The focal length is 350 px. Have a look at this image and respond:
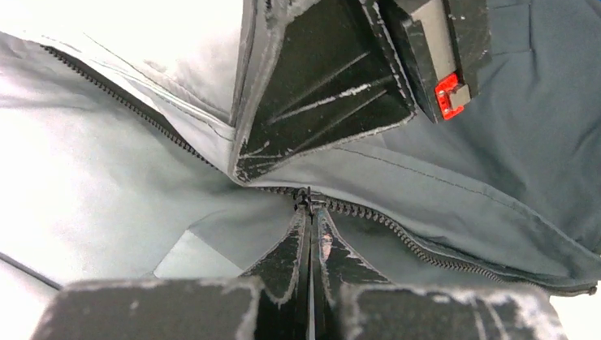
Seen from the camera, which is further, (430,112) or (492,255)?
(492,255)

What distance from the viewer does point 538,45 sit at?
249 mm

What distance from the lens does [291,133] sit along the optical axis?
0.137 metres

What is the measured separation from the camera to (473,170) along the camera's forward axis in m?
0.256

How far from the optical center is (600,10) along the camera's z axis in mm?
245

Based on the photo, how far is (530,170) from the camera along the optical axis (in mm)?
260

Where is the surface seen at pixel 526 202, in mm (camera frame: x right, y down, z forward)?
(169, 24, 253)

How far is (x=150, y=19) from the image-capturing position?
21.9 centimetres

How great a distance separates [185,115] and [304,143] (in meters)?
0.051

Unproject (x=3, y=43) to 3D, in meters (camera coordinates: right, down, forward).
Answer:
(-0.180, -0.077, 0.220)

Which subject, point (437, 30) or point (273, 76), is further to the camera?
point (273, 76)

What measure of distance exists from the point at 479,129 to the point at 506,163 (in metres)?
0.033

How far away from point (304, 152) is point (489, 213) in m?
0.151

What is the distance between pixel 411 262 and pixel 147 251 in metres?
0.170

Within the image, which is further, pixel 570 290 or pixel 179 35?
pixel 570 290

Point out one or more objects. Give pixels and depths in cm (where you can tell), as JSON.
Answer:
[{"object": "slider", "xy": [306, 196]}, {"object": "zipper", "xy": [404, 235], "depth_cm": 22.4}]

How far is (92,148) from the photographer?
20.3 cm

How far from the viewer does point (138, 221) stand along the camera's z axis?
208 millimetres
